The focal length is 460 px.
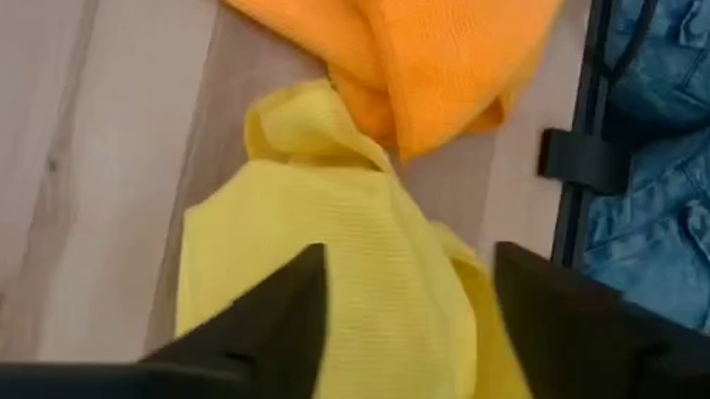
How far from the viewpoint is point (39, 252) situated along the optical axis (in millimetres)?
172

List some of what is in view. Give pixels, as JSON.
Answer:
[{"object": "yellow towel", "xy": [332, 254]}]

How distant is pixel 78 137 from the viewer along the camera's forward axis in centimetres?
17.6

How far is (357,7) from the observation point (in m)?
0.179

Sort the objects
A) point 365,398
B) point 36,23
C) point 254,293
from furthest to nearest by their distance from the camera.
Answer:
point 36,23, point 365,398, point 254,293

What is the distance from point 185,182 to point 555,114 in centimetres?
19.3

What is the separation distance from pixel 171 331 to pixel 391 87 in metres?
0.131

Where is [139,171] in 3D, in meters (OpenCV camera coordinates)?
(-0.085, -0.011, 0.183)

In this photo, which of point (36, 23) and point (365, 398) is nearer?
point (365, 398)

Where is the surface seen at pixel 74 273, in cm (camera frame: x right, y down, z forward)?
(-10.6, 2.8, 17.6)

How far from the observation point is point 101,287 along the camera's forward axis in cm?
17.9

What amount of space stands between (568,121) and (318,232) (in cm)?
17.8

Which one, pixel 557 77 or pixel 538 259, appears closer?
pixel 538 259

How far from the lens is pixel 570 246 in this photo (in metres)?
0.248

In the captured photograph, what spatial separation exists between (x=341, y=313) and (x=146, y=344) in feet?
0.322

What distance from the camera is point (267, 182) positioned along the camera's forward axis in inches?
5.74

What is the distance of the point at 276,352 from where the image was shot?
0.220ft

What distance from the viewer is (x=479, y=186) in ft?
0.769
